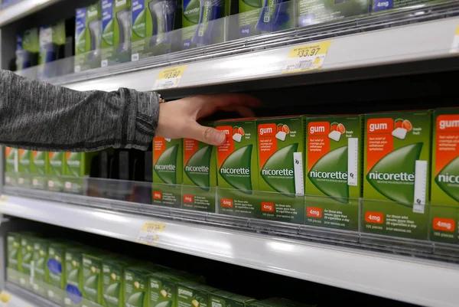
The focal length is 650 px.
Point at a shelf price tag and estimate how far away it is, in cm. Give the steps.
Pixel: (307, 57)
Edges: (282, 72), (330, 43)
Size in pixels = sqrt((330 - 282)^2 + (72 - 43)^2) = 56 px
Real size: about 5.8 cm
Distance from the camera = focal length * real size / size in pixels = 650 * 5.8 / 56 = 67.3 cm
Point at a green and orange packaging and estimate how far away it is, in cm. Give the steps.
Pixel: (397, 174)
Edges: (395, 236), (400, 112)
Size in pixels = sqrt((400 - 395)^2 + (236 - 112)^2) = 124 px
Real size: about 12.2 cm
Distance from the camera = focal length * real size / size in pixels = 650 * 12.2 / 124 = 64.0 cm
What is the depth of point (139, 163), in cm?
98.6
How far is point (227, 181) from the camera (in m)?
0.774
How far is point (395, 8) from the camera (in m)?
0.622
